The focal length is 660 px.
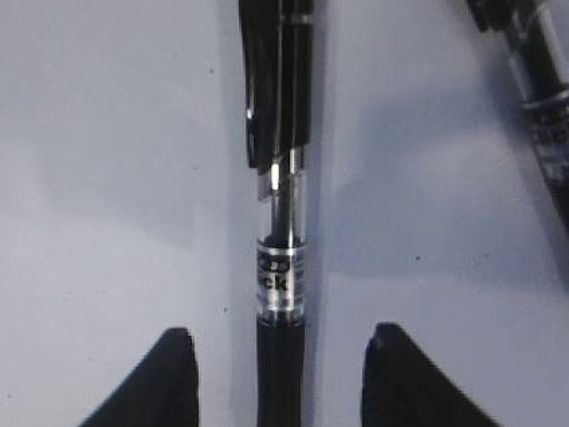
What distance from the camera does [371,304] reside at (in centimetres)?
16.1

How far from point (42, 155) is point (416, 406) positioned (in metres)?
0.11

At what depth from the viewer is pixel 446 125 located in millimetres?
147

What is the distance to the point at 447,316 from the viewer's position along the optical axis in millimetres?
161

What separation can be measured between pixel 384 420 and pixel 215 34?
8.9 cm

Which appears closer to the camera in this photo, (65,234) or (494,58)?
(494,58)

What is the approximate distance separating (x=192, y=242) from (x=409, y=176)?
54 millimetres

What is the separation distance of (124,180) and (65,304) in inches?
1.47

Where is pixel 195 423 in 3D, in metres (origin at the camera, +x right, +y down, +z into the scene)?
(-0.015, 0.036, 0.113)

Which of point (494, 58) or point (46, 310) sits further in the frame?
point (46, 310)

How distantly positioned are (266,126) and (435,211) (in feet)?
0.15

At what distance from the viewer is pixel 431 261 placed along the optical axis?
6.18 inches

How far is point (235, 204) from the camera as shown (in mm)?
157

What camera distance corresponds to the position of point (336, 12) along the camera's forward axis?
142 mm

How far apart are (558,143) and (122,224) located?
100 mm

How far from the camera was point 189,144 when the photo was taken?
0.502 ft

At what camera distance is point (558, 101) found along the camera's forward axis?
0.13 meters

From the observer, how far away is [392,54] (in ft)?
0.47

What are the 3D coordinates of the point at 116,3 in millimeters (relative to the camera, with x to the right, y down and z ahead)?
(-37, -46, 145)

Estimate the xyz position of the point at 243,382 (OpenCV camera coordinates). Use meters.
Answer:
(-0.011, 0.044, 0.171)

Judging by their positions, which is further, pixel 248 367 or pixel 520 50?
pixel 248 367
